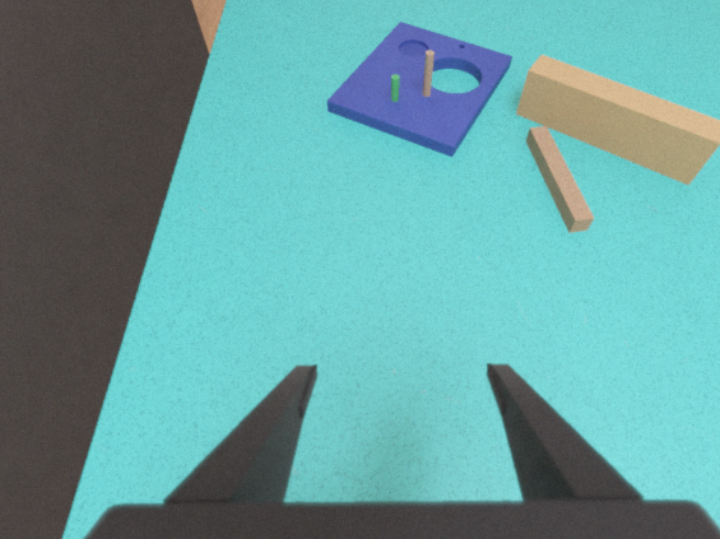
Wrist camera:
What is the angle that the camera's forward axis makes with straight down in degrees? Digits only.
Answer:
34
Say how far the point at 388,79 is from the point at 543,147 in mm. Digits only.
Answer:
154
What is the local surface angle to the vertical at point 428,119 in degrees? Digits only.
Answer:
90
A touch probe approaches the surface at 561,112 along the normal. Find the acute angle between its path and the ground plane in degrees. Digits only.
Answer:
0
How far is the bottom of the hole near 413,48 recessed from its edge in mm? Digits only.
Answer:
4
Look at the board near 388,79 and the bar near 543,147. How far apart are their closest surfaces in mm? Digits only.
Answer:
48
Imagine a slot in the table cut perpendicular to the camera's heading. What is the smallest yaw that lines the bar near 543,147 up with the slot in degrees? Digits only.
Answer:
82
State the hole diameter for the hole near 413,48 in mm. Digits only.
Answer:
29
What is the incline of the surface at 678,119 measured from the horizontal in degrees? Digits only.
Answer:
1
